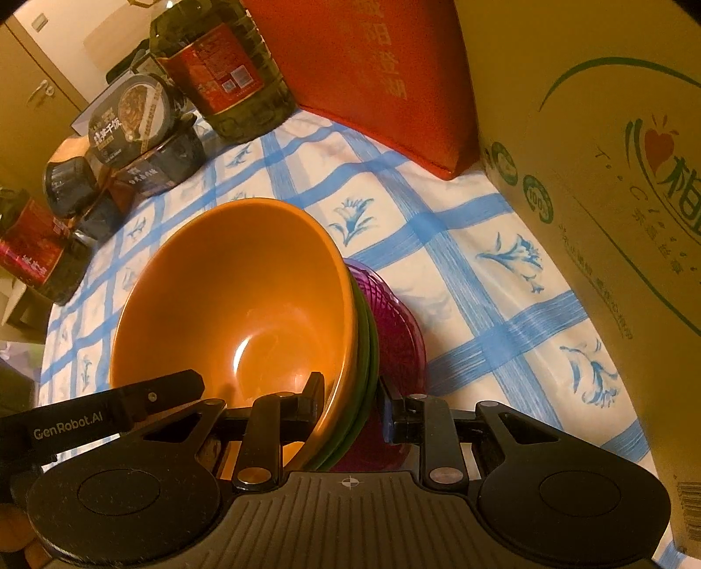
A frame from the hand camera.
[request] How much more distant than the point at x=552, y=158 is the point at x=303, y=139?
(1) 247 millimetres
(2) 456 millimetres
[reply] 1
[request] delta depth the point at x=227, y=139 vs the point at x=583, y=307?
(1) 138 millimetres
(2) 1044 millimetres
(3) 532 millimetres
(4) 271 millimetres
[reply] 4
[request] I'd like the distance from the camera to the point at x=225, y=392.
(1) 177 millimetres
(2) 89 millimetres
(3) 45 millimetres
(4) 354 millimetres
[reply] 1
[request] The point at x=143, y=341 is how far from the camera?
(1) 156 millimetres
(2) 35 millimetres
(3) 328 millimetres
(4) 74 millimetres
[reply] 1
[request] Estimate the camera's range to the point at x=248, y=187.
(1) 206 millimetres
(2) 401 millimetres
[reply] 2
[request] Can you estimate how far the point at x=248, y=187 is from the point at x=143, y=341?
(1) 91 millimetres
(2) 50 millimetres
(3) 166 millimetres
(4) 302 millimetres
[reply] 4
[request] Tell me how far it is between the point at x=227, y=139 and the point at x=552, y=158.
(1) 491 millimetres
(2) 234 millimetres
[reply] 1
